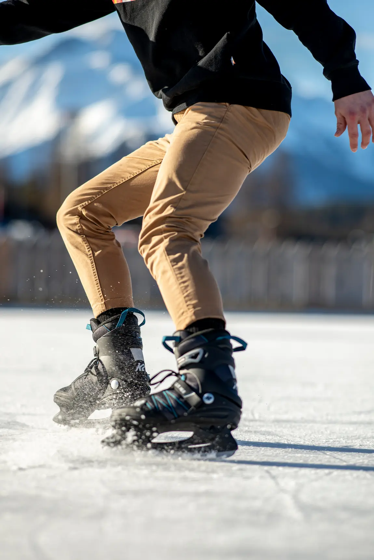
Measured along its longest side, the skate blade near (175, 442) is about 0.29 metres.
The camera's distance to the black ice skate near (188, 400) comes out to 2.00 metres.
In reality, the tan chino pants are 0.44 metres wide.
